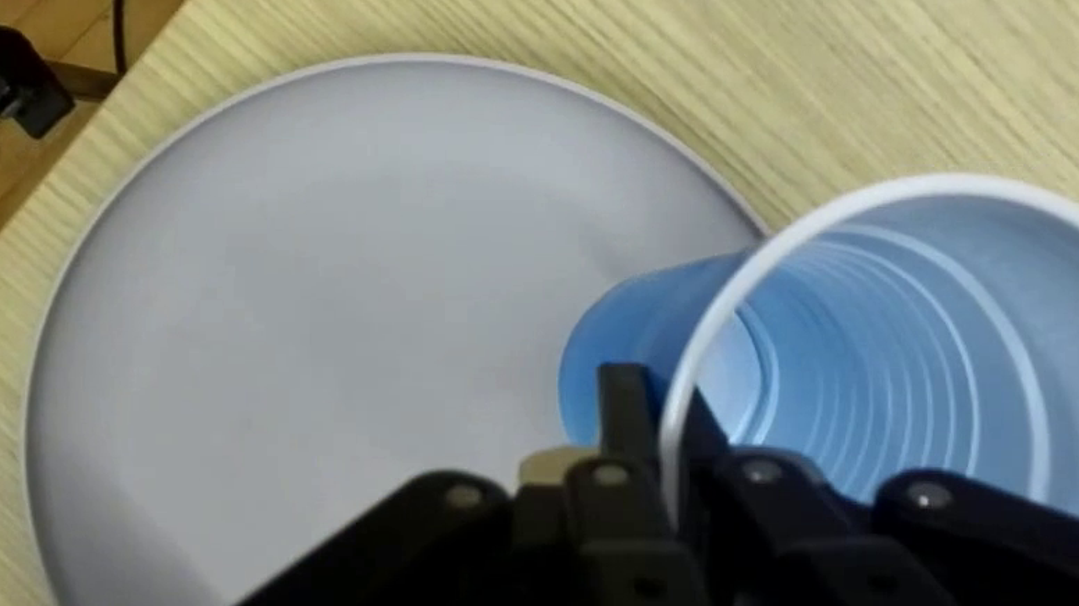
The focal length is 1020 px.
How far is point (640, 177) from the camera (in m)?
0.31
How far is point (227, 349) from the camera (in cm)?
33.9
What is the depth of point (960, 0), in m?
0.29
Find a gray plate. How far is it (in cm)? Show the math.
Location: (342, 266)
Edge pixels: (26, 470), (669, 137)
Size in pixels = sqrt((669 - 26)^2 + (470 - 137)^2) = 724 px
Actual size ≈ 24.1 cm
Distance from the camera = focal length * actual size / size in pixels = 1020 * 24.1 / 724 = 34.0 cm
